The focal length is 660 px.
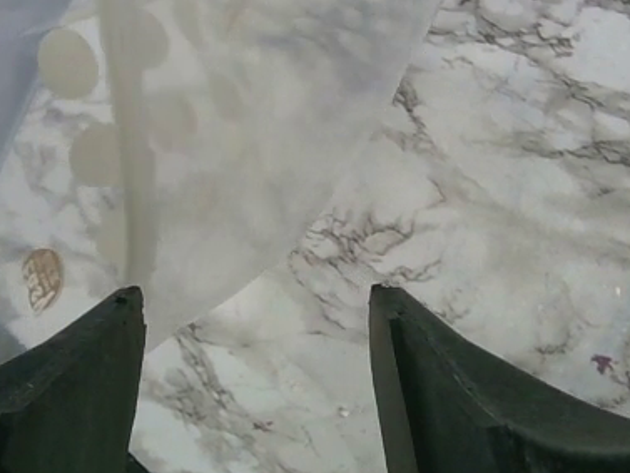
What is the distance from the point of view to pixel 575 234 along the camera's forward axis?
1.120 feet

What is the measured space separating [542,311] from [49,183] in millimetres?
413

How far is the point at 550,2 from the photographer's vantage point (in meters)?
0.370

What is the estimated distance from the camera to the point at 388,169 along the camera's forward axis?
0.399 meters

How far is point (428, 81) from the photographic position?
15.65 inches

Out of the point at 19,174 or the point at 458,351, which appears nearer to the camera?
the point at 458,351

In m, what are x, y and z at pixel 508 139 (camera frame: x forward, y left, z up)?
(0.367, -0.107, 0.054)

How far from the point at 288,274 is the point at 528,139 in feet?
0.541

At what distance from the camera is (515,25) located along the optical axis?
1.238 ft

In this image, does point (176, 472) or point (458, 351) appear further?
point (176, 472)

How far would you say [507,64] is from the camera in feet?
1.232

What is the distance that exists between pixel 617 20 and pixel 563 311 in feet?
0.515

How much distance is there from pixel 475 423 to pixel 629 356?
0.279 metres

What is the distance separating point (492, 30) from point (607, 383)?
20.4 centimetres

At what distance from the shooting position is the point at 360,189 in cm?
40.6

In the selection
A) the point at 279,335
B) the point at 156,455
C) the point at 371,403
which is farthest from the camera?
the point at 156,455

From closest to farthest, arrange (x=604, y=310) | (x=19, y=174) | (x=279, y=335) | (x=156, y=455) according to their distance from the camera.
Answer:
(x=604, y=310) → (x=279, y=335) → (x=156, y=455) → (x=19, y=174)

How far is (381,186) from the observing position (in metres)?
0.400

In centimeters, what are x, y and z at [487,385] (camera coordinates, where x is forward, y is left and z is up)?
(8.9, -2.3, -2.0)

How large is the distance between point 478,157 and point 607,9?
0.339 ft

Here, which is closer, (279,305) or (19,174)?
(279,305)

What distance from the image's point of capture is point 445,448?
86 mm

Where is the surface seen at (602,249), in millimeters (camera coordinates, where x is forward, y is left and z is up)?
(334, -144, -7)
